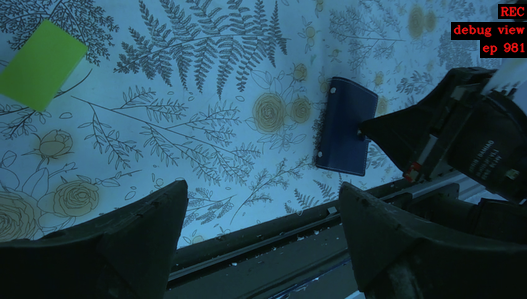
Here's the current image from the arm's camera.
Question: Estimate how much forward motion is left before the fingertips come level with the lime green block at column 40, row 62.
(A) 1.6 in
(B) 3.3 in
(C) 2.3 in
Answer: C

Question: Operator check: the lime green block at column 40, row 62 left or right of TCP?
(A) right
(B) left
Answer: B

